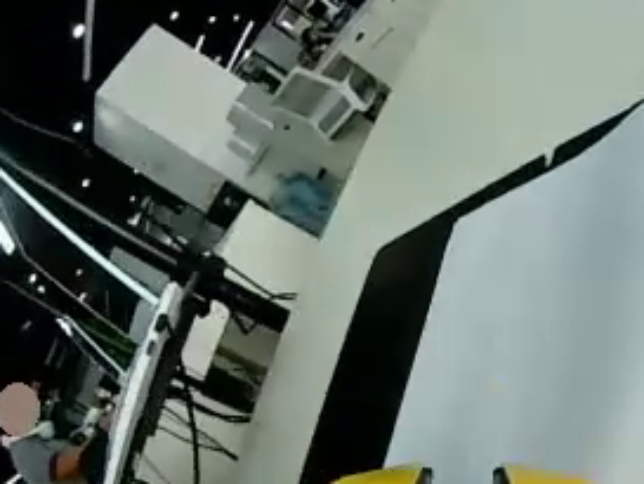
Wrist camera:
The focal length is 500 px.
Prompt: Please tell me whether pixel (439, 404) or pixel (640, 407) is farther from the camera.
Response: Pixel (439, 404)

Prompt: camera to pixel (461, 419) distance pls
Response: 19.3cm

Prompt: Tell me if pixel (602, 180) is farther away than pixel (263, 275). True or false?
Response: False

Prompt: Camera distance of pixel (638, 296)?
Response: 13.2cm

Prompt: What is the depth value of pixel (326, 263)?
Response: 53.3cm

